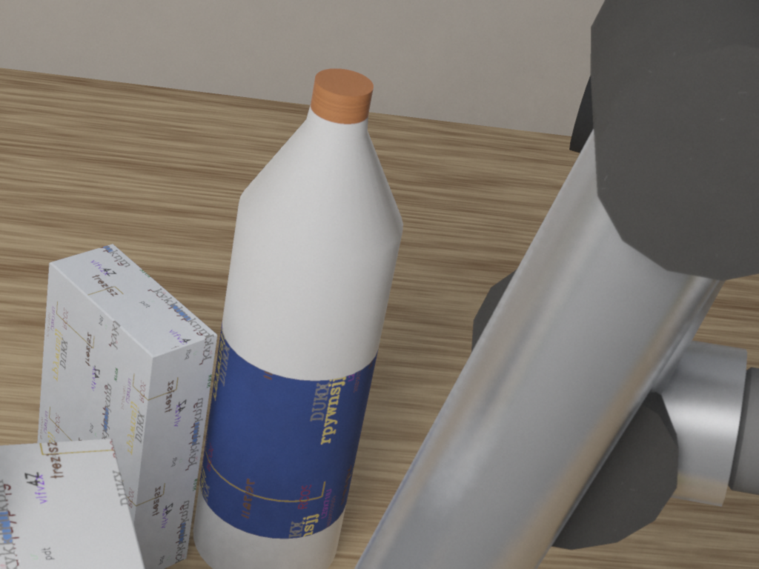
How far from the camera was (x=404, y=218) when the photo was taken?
4.344 feet

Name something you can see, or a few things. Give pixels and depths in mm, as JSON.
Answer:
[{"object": "box", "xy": [130, 387], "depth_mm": 866}]

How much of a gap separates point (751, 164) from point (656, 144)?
0.032m

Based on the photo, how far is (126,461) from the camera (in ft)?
2.921

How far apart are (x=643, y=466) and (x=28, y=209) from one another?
71.2cm

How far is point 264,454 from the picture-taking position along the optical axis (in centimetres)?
89.2

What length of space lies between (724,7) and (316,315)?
1.175 feet

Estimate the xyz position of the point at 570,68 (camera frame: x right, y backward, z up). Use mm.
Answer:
(172, -1460, 195)

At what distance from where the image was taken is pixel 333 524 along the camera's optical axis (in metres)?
0.946

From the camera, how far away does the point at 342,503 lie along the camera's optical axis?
37.11 inches

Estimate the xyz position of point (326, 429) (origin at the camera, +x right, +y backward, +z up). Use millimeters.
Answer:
(-29, -887, -80)

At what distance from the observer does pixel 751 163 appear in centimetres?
52.7

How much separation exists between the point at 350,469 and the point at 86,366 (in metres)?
0.163

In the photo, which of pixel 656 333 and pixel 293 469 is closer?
pixel 656 333

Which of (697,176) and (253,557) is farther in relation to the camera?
(253,557)

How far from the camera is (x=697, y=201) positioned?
0.536 m

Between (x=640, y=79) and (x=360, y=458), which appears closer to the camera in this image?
(x=640, y=79)

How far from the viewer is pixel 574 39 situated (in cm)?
144.4
